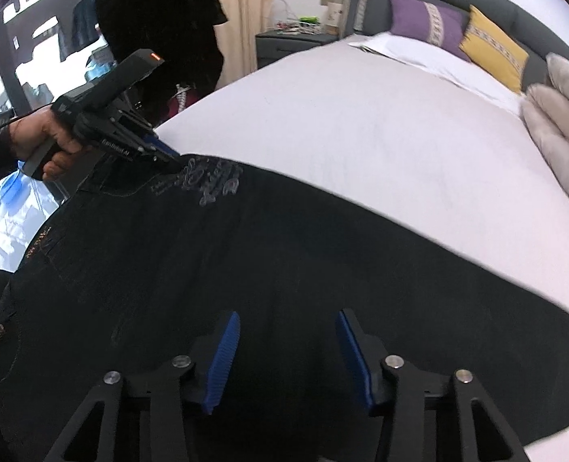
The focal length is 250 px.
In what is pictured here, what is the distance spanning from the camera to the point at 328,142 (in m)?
0.329

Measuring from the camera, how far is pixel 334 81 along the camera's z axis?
19.73 inches

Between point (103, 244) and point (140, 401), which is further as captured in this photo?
point (103, 244)

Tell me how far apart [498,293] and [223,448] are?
0.970ft

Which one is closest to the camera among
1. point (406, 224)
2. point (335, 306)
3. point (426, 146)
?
point (335, 306)

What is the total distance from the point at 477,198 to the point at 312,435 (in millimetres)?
360

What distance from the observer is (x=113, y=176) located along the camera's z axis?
27.6cm

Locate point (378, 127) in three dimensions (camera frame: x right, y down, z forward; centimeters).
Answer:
(15.3, -17.1, 36.9)

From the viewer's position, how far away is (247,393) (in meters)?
0.144

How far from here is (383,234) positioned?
0.233 meters

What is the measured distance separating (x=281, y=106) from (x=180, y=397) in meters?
0.429

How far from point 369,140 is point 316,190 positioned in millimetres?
149

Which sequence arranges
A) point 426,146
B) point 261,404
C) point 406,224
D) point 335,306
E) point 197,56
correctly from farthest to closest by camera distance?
point 197,56 > point 426,146 > point 406,224 > point 335,306 > point 261,404

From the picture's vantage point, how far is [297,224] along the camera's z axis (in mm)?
236

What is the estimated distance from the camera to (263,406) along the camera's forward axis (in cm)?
13.9

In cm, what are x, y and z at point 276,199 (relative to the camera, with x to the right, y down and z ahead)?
(-0.9, -3.1, 25.3)

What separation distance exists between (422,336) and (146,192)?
31.5 centimetres

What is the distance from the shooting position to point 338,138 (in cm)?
33.9

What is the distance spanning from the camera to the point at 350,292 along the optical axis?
195 millimetres

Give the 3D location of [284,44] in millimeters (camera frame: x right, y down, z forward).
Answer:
(-3, -1097, 1183)

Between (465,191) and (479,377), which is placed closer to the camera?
(479,377)

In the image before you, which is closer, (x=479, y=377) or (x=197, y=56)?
(x=479, y=377)

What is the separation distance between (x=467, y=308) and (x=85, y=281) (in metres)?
0.370
